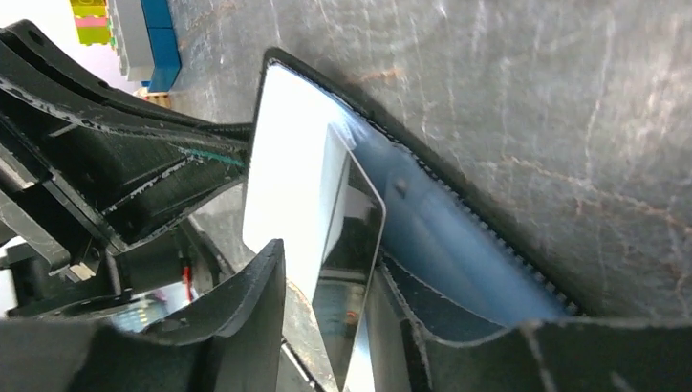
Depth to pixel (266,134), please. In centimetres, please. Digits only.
16.5
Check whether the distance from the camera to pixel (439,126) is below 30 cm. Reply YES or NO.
YES
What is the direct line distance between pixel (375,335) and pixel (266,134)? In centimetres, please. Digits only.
8.9
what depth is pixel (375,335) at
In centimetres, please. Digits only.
12.0
